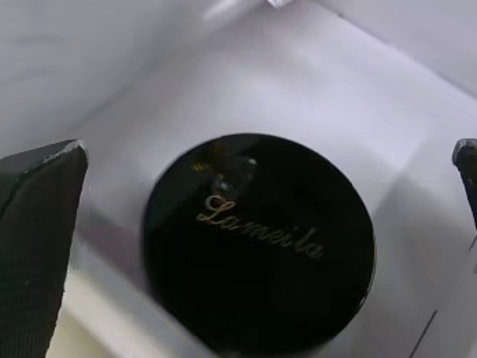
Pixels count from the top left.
In reality, the black round compact is 4.2 centimeters wide.
